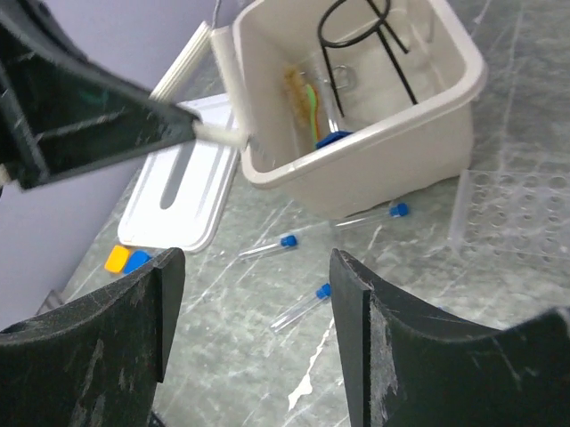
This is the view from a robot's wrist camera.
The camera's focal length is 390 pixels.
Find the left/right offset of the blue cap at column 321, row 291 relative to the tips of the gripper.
right 5.9 centimetres
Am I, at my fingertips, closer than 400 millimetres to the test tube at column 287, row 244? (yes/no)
yes
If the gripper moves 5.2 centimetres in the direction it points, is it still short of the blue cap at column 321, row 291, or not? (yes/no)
yes
